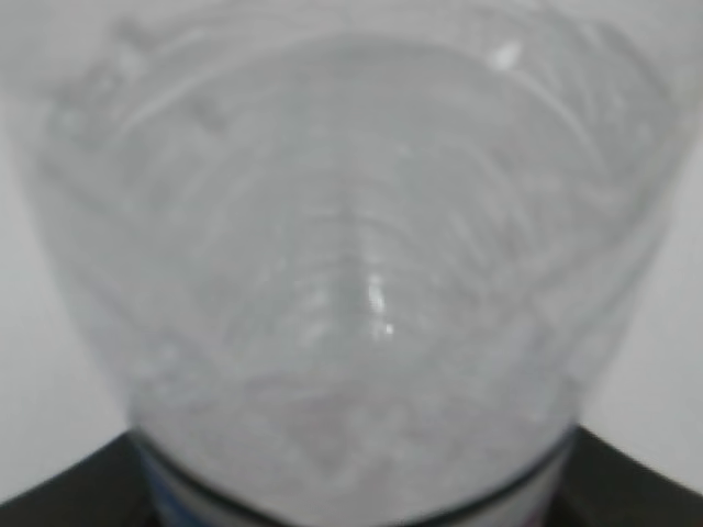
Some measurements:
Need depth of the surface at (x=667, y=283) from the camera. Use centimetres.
About 22.1 centimetres from the camera.
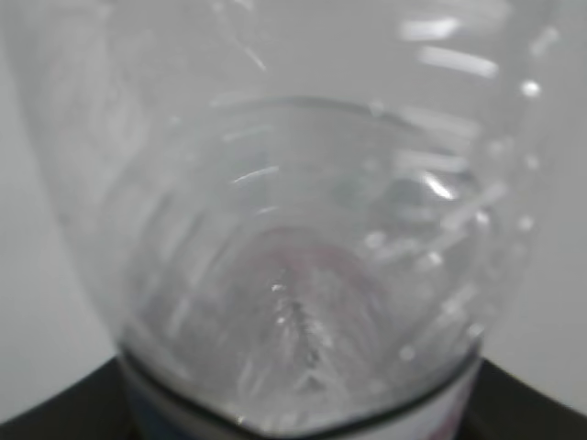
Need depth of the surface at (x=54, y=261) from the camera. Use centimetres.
About 30.9 centimetres from the camera.
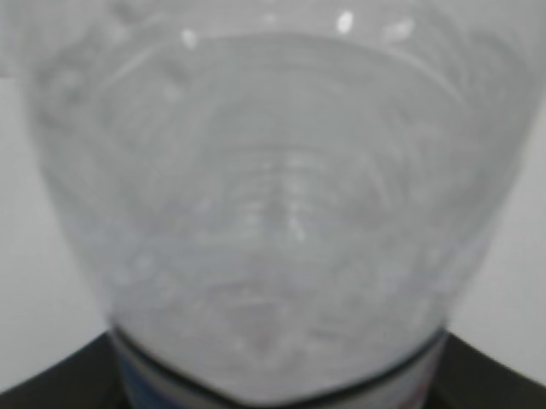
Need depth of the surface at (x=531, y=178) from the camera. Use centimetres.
About 29.6 centimetres from the camera.
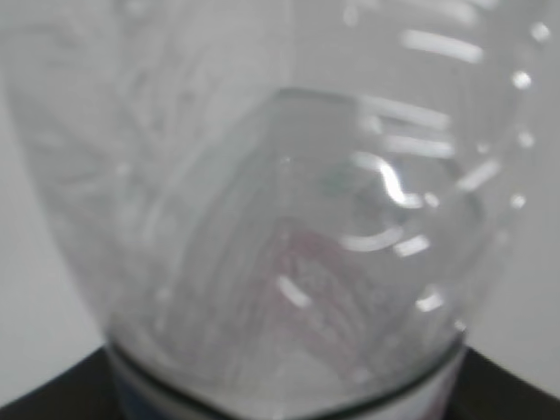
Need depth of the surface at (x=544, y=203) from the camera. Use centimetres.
About 32.2 centimetres from the camera.
